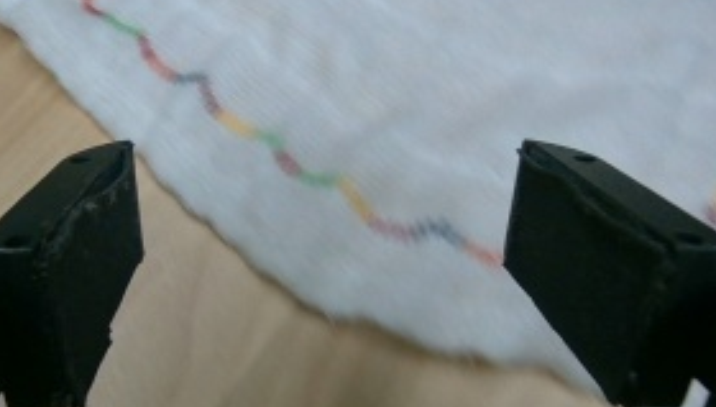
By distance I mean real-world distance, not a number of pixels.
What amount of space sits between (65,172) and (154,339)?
0.063 meters

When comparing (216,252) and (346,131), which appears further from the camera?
(346,131)

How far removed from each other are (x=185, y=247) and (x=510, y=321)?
87 millimetres

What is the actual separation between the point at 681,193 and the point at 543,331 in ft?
0.201

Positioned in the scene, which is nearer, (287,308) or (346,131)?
(287,308)

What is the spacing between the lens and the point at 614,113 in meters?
0.179

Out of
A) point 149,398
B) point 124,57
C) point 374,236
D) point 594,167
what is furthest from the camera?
point 124,57

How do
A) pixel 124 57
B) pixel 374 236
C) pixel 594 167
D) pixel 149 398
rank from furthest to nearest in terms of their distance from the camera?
pixel 124 57, pixel 374 236, pixel 149 398, pixel 594 167

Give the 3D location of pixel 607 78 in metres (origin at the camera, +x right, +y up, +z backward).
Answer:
(0.078, 0.040, -0.184)

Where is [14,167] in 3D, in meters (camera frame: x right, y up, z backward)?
(-0.102, 0.011, -0.154)

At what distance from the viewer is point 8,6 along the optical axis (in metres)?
0.183

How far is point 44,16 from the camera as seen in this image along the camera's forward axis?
182 millimetres

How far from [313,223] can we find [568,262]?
0.077 meters

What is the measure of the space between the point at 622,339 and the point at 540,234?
22 millimetres

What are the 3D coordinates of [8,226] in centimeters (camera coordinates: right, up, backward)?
(-4.6, -0.3, -6.9)

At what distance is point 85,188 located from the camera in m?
0.080

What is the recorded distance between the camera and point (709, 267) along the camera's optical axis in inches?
2.93

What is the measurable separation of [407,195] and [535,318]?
0.150ft

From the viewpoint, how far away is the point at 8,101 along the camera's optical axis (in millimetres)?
165

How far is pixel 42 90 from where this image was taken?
0.550 ft

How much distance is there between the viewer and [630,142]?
17.5 cm

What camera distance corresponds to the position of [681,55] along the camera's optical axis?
192 mm

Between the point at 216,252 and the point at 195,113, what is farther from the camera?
the point at 195,113
